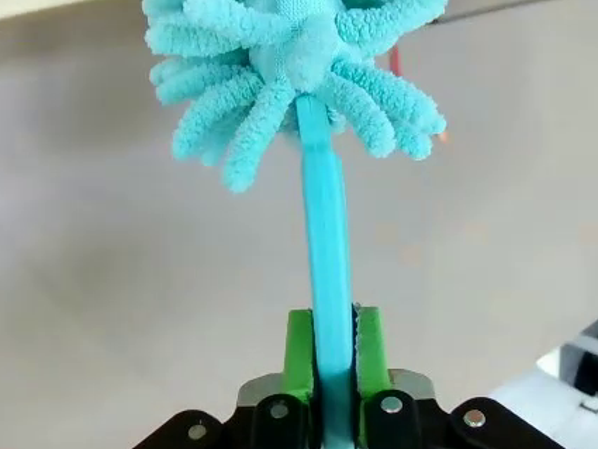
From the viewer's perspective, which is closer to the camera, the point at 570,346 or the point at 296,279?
the point at 296,279

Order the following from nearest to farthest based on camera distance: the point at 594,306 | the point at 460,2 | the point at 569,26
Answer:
the point at 460,2 → the point at 569,26 → the point at 594,306

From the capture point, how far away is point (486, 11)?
0.425 metres

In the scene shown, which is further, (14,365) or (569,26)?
(569,26)

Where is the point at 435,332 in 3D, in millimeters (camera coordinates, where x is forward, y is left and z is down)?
(451, -126, 99)

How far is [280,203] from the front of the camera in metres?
0.360

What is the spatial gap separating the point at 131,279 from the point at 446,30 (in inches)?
12.71

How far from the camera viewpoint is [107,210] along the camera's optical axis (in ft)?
1.006

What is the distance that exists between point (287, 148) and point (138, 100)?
109mm

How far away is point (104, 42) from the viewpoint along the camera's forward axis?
0.288 meters

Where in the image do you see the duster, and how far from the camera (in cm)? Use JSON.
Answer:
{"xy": [291, 3], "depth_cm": 9.7}

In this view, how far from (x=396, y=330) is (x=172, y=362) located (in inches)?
7.57

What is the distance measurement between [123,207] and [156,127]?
56 mm

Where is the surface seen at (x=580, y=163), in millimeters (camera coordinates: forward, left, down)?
(521, -322, -66)

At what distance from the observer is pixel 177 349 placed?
0.343 m

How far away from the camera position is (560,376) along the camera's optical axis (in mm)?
2005

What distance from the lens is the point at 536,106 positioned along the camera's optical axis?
472 millimetres

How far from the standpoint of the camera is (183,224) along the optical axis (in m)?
0.331
